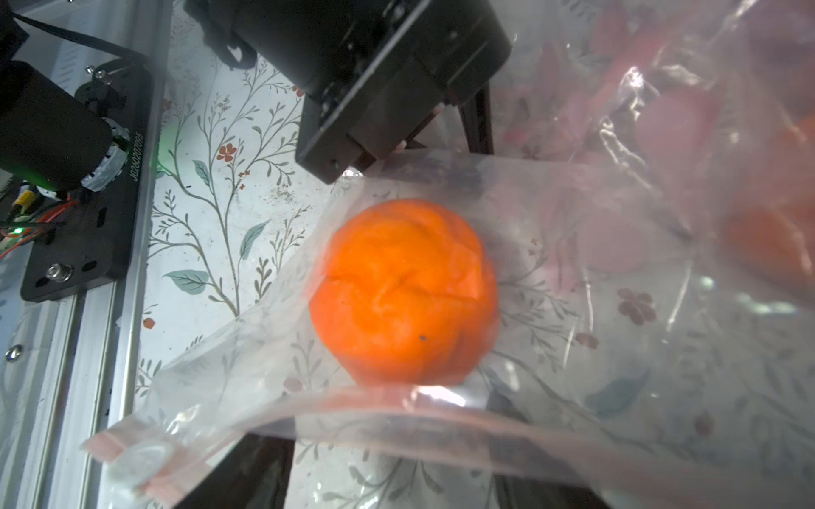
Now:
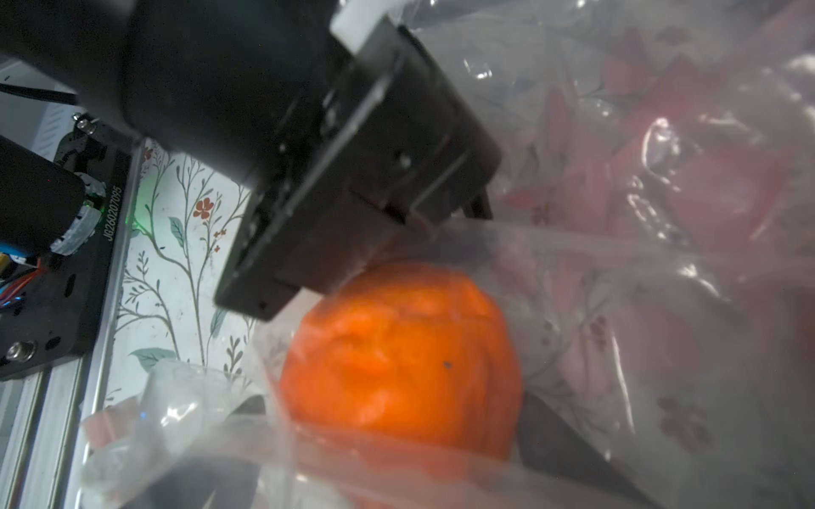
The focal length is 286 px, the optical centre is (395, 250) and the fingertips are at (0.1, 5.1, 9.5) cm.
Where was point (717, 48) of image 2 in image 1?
[673, 14]
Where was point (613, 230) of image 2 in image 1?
[587, 161]
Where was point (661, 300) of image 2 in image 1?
[622, 214]
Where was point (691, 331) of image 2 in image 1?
[644, 238]
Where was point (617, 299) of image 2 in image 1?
[588, 218]
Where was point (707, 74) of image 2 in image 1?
[665, 28]
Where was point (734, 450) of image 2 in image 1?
[670, 322]
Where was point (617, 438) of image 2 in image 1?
[584, 319]
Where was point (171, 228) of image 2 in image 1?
[195, 170]
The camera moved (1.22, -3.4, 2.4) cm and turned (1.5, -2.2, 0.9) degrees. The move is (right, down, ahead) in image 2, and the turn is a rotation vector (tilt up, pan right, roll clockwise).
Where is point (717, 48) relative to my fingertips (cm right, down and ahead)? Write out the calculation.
Match in image 1: (673, 14)
Lens distortion: small, but non-square pixels can throw off triangulation
Depth ≈ 15.8 cm
Right of the camera ≈ 17.9 cm
Down from the camera ≈ -10.4 cm
Offset = (right, down, depth) - fingertips = (17.9, -10.4, 15.8) - (0.1, 5.1, 9.5) = (17.8, -15.5, 6.3) cm
Between the fingers? no
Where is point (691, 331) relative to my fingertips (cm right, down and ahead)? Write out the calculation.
Match in image 1: (644, 238)
Lens distortion: small
Corrected for the turn = (644, 238) rotated by (-1.5, 2.2, -0.9) degrees = (664, 241)
Disparity in y = 241 - 331 = -90 px
Pixels from centre = 241 - 250 = -9 px
Depth = (focal length · move down - pixels from centre · move ahead) / disparity = (286 · (-3.4) - (-9) · 2.4) / (-90) = (-972.4 - (-21.6)) / (-90) = -950.8 / (-90) = 10.6 cm
Right of the camera ≈ 11.0 cm
Down from the camera ≈ 2.8 cm
Offset = (right, down, depth) - fingertips = (11.0, 2.8, 10.6) - (0.1, 5.1, 9.5) = (10.9, -2.3, 1.1) cm
Between the fingers? no
